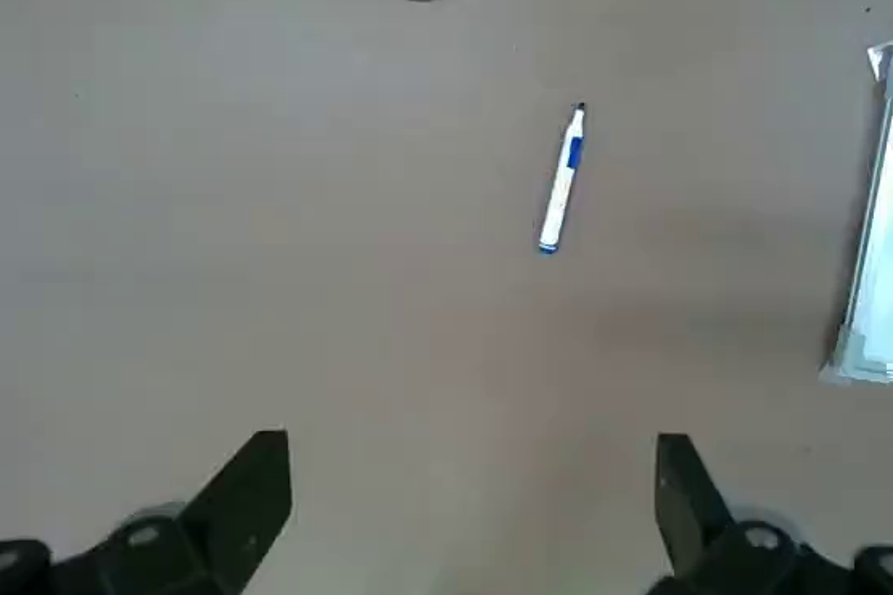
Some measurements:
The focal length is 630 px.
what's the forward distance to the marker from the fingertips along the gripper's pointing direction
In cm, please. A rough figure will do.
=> 41 cm
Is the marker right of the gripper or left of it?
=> right
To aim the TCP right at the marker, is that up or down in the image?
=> up
